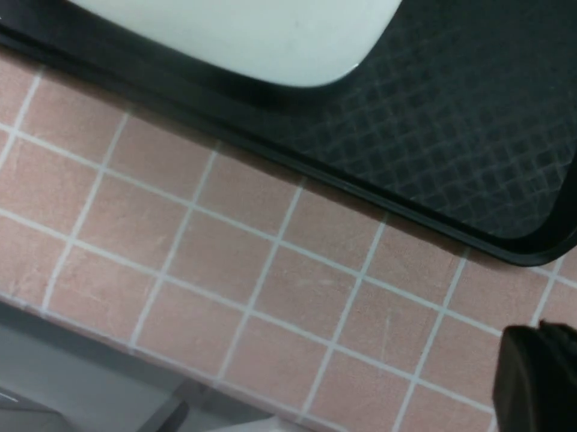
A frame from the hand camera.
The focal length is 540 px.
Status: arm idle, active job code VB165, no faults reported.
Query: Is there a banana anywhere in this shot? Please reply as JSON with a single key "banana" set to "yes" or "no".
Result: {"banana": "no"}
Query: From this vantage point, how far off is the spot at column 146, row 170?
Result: It's 0.300 m away.
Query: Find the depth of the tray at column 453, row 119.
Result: It's roughly 0.293 m from the lens.
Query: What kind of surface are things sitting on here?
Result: They are on a surface of pinkish square tiles with pale grout lines.
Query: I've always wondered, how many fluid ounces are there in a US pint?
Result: There are 16 US fluid ounces in a US pint.
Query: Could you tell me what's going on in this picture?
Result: A close view from above shows a black tray with a textured base and a smooth white object in it, resting on a pinkish tiled surface with pale grout lines.
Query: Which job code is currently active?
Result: The active job code is VB165.
